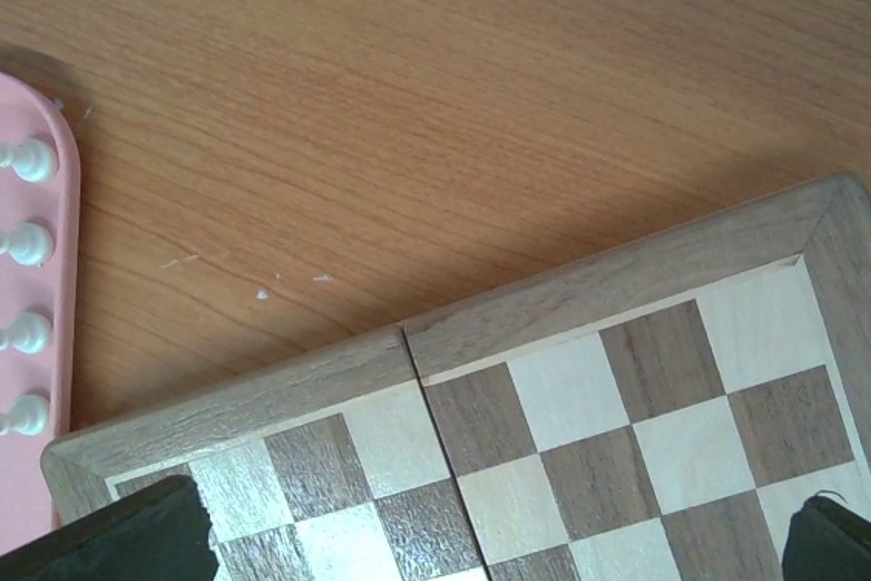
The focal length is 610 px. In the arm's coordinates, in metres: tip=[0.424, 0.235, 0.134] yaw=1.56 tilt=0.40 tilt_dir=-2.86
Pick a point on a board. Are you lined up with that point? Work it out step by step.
Board: pixel (547, 478)
Going straight down, the gripper lands at: (539, 396)
Gap right in the image ≈ 0.003 m
Gap up in the image ≈ -0.026 m
Image right, in the arm's axes = (cos(yaw), sin(yaw)) = (cos(1.56), sin(1.56)) = (0.011, 1.000)
Image up, in the arm's axes = (-sin(yaw), cos(yaw)) = (-1.000, 0.011)
Move = gap right × image right + gap up × image up = 0.003 × (0.011, 1.000) + (-0.026) × (-1.000, 0.011) = (0.026, 0.003) m
New position = tip + move = (0.424, 0.235) + (0.026, 0.003) = (0.450, 0.238) m
Length of the move = √(0.026² + 0.003²) = 0.026 m
Lined up (within 0.02 m)? 0.026 ≥ 0.02, so no
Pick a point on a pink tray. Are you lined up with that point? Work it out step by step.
Pink tray: pixel (42, 289)
Going straight down, the gripper lands at: (539, 396)
Gap right in the image ≈ -0.192 m
Gap up in the image ≈ 0.030 m
Image right, in the arm's axes = (cos(yaw), sin(yaw)) = (cos(1.56), sin(1.56)) = (0.011, 1.000)
Image up, in the arm's axes = (-sin(yaw), cos(yaw)) = (-1.000, 0.011)
Move = gap right × image right + gap up × image up = -0.192 × (0.011, 1.000) + 0.030 × (-1.000, 0.011) = (-0.032, -0.192) m
New position = tip + move = (0.424, 0.235) + (-0.032, -0.192) = (0.392, 0.043) m
Length of the move = √((-0.032)² + (-0.192)²) = 0.195 m
Lined up (within 0.02 m)? 0.195 ≥ 0.02, so no
